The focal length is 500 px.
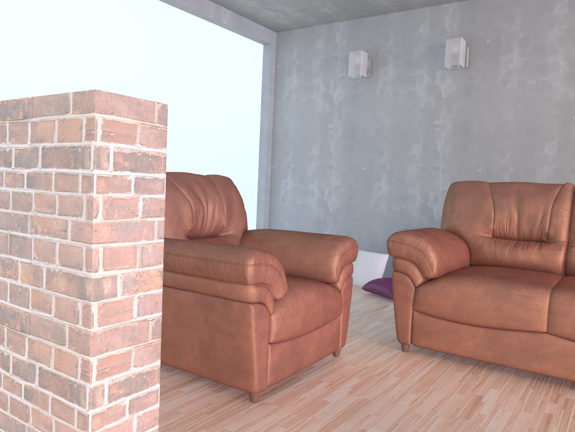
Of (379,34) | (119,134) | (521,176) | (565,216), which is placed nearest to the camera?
(119,134)

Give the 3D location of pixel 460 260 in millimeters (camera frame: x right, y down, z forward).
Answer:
(1019, 259, 2928)

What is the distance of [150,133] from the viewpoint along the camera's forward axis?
1.17m

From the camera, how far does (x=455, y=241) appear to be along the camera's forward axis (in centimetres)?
299

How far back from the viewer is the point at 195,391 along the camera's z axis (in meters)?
2.08

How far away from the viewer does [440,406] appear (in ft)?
6.70

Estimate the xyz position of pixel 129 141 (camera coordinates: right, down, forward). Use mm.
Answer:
(-356, -168, 1126)

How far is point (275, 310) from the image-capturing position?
2.04 metres

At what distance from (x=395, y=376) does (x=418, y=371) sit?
0.15 meters

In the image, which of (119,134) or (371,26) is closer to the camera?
(119,134)

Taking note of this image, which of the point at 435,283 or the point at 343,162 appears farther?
the point at 343,162

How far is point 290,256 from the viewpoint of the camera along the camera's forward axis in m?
2.57

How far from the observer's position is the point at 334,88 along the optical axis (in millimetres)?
4853

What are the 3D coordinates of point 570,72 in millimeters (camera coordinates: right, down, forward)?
(2116, -1070, 3728)

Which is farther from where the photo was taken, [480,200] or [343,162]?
[343,162]

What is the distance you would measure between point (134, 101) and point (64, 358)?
0.61 m

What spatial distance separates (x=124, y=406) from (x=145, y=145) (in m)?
0.61

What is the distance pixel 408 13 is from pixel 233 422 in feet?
12.6

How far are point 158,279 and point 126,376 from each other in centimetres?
23

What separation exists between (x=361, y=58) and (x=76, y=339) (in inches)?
156

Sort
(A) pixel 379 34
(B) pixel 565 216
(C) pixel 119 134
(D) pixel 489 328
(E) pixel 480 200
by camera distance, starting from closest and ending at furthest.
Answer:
(C) pixel 119 134 < (D) pixel 489 328 < (B) pixel 565 216 < (E) pixel 480 200 < (A) pixel 379 34

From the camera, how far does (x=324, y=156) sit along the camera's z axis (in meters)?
4.93

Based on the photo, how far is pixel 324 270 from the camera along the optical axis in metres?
2.45
